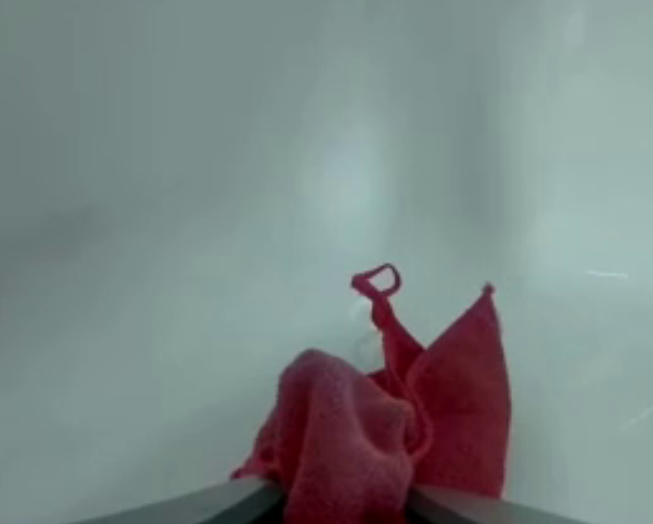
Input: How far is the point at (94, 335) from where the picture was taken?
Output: I'd estimate 0.233 m.
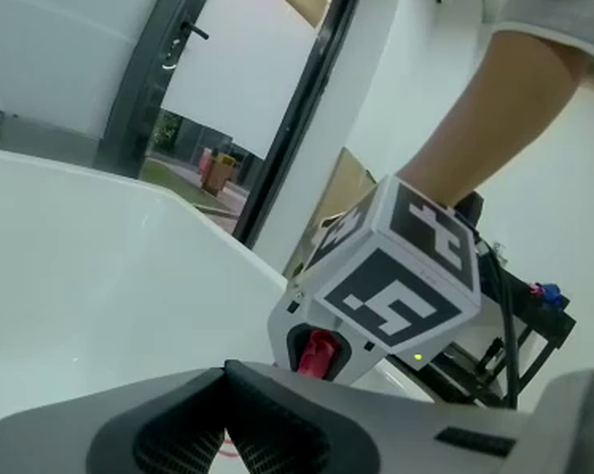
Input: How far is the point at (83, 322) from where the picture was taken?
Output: I'd estimate 0.360 m.
